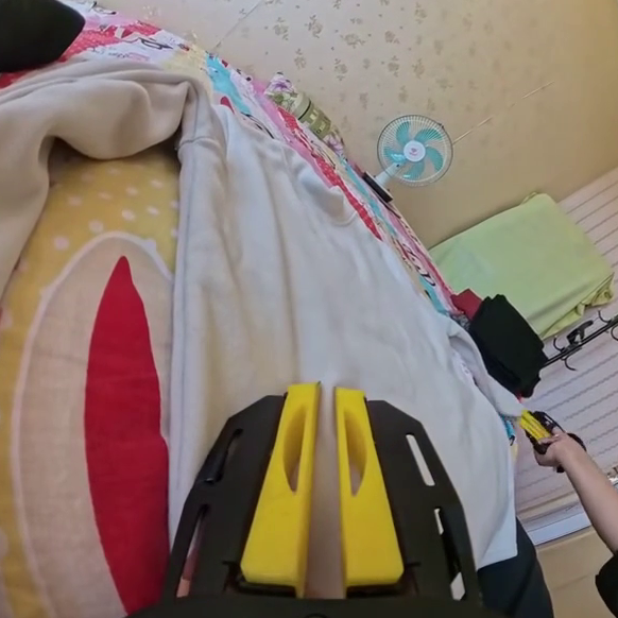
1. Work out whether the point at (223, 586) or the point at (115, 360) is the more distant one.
The point at (115, 360), I'd say.
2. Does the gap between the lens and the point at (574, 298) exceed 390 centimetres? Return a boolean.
false
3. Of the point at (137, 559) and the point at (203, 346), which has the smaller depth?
The point at (137, 559) is closest.
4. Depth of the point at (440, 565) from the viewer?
Approximately 4.7 centimetres.
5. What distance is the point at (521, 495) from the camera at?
Approximately 190.8 centimetres.
